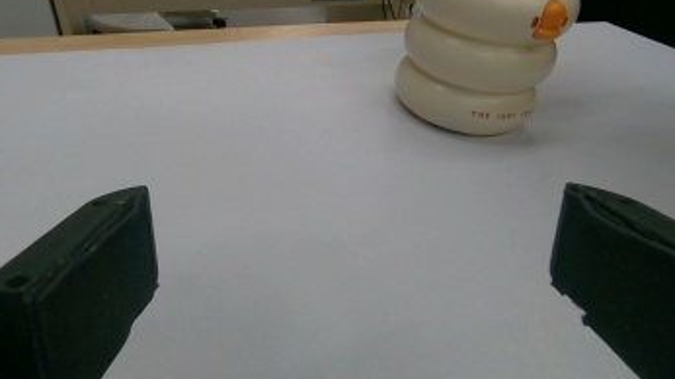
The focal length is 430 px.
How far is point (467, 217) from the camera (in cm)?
22.6
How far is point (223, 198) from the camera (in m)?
0.222
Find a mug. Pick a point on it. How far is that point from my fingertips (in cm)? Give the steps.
Where the fingertips would meet: pixel (345, 203), depth ≈ 11.4 cm
Mug: pixel (478, 49), depth ≈ 25.8 cm
Ahead = object depth − fingertip depth = 25.8 − 11.4 = 14.4 cm
Right of the fingertips ≈ 9.4 cm
Down from the fingertips ≈ -8.5 cm
Total distance = √(ahead² + right² + down²) = √(14.4² + 9.4² + (-8.5)²) = 19.2 cm
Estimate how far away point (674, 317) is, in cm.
6.6
